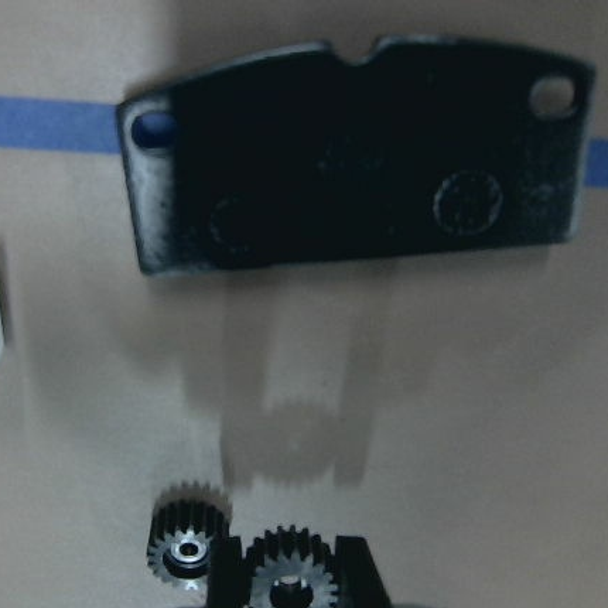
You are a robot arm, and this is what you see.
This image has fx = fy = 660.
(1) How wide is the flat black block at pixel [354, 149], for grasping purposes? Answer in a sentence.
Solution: Side to side, the width of the flat black block at pixel [354, 149] is about 1.5in.
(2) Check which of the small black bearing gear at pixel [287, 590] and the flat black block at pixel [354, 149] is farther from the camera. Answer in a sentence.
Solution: Given the small black bearing gear at pixel [287, 590] and the flat black block at pixel [354, 149], the farther one from the lens is the small black bearing gear.
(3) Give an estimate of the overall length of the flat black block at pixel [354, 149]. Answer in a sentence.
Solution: At its longest, the flat black block at pixel [354, 149] measures roughly 3.5in.
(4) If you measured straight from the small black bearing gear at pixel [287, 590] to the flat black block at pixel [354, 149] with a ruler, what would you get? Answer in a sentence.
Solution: As the crow flies, the small black bearing gear at pixel [287, 590] to the flat black block at pixel [354, 149] is 3.8in.
